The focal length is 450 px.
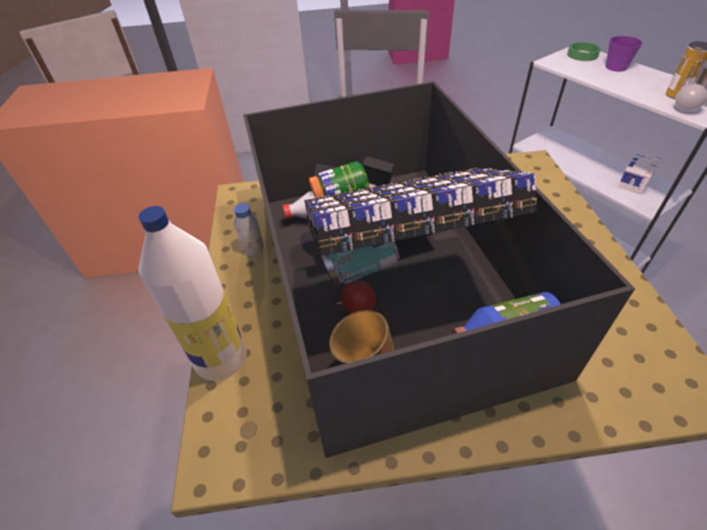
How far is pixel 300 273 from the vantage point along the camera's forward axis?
2.843 ft

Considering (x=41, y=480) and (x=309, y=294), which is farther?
(x=41, y=480)

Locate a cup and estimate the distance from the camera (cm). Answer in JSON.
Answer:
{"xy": [361, 336], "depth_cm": 67.8}

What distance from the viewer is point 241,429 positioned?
656mm

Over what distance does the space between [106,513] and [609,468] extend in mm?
1590

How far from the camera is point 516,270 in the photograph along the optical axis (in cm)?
77.5

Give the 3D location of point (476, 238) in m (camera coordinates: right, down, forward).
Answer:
(0.248, -0.054, 0.896)

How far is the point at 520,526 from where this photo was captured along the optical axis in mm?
1319

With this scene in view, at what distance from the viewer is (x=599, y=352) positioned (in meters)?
0.72

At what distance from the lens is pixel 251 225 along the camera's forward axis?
0.86m

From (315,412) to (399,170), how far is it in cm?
68.8

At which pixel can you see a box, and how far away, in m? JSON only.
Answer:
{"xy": [377, 171], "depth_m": 0.918}

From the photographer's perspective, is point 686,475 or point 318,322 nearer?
point 318,322

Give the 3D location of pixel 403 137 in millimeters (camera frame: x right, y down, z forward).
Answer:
(112, -287, 1000)

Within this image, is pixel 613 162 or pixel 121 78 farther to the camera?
pixel 121 78

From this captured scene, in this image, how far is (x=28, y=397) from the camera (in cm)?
168.1

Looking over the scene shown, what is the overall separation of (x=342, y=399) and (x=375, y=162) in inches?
21.69

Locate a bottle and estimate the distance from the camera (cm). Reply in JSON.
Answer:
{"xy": [190, 296], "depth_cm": 57.2}

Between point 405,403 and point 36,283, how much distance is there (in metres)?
2.17

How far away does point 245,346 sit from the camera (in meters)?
0.75
